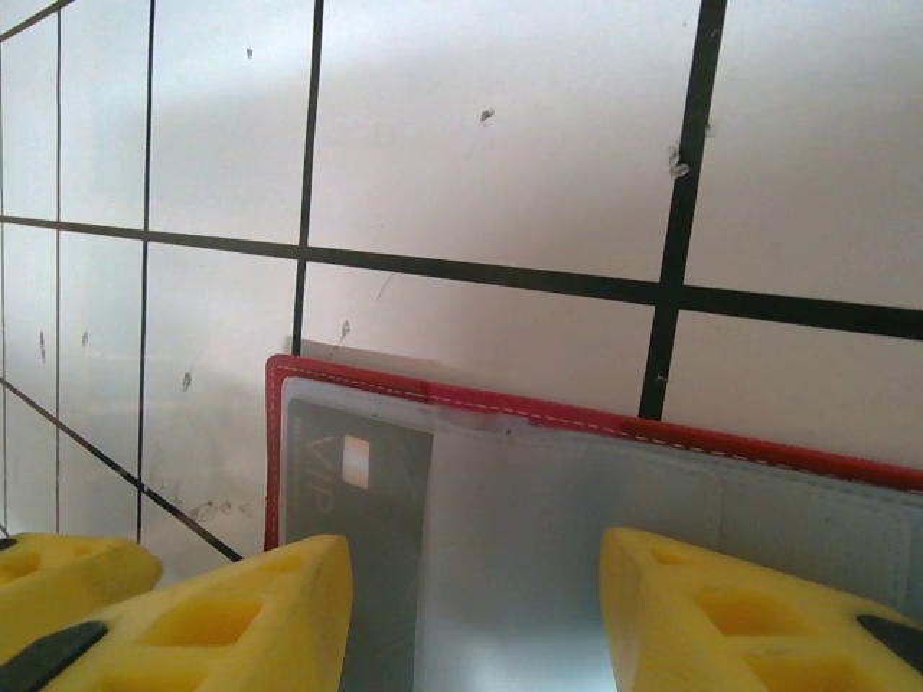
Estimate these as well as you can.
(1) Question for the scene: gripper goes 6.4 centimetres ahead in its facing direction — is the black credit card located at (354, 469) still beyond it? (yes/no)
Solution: No.
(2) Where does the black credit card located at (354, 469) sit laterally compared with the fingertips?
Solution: Left: 2.8 centimetres.
